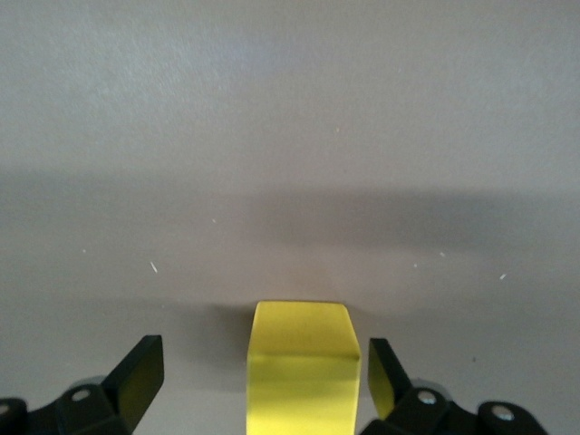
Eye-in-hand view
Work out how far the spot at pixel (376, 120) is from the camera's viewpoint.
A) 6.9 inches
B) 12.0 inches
A
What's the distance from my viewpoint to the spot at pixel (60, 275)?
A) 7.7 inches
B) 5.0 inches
A
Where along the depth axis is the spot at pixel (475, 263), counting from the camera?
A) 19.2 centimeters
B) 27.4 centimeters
A
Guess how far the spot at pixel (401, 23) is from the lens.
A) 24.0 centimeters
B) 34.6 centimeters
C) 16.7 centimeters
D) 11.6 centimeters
C
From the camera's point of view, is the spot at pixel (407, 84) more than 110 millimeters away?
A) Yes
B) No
A
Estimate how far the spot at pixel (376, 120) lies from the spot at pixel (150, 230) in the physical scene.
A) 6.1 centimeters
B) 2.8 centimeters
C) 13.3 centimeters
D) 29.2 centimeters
C
